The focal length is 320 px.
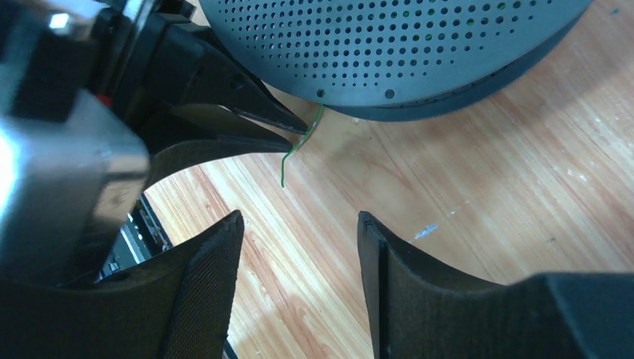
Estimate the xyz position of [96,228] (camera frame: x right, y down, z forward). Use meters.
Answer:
(-0.044, 0.010, 0.064)

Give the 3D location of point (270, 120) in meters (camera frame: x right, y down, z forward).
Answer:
(-0.024, -0.031, 0.174)

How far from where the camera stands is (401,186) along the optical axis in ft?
0.633

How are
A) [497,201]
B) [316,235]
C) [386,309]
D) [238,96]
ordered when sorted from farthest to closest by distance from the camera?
[316,235] → [497,201] → [238,96] → [386,309]

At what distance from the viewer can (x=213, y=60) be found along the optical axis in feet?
0.372

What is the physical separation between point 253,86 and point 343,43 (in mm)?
45

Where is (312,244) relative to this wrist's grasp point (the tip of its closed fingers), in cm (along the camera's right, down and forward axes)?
(0.5, 2.6, 7.0)

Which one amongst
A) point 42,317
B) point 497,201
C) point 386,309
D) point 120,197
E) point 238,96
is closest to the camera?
point 42,317

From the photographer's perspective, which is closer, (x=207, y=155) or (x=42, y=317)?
(x=42, y=317)

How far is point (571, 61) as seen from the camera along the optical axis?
15.6 centimetres

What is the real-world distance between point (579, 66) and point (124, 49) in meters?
0.196

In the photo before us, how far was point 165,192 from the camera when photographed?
27.3 cm

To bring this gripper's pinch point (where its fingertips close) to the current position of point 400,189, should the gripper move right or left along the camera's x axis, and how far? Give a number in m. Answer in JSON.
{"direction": "right", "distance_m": 0.058}

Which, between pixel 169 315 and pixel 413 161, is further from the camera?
pixel 413 161

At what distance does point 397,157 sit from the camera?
0.632ft

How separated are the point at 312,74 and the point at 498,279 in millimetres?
147

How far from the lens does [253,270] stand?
0.241 m

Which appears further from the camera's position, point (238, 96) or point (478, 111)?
point (478, 111)

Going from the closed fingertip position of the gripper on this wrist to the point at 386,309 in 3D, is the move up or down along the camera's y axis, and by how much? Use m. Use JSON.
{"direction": "down", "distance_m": 0.018}

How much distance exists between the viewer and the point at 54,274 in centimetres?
6.3

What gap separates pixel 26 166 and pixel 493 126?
18.8 centimetres

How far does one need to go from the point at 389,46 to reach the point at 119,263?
310mm

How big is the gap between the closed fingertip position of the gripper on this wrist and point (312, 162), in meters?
0.073

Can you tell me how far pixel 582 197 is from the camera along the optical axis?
15.7cm

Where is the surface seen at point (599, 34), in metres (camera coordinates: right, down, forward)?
(0.135, -0.067, 0.151)

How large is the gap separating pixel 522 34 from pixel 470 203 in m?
0.093

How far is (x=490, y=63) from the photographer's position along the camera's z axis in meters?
0.117
